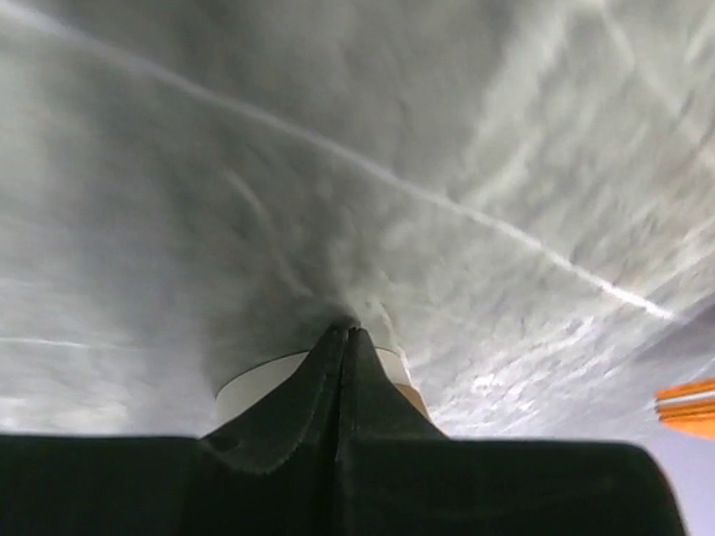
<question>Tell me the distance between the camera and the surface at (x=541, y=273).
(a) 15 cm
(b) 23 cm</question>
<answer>(a) 15 cm</answer>
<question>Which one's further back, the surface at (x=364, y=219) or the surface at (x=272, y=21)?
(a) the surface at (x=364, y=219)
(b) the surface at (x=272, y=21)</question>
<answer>(a) the surface at (x=364, y=219)</answer>
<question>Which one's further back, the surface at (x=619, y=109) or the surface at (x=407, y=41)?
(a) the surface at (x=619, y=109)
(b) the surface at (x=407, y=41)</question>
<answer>(a) the surface at (x=619, y=109)</answer>
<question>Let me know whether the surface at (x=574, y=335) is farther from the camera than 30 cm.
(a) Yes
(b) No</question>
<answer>(b) No</answer>
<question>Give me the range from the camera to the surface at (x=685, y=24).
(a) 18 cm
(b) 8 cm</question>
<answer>(b) 8 cm</answer>
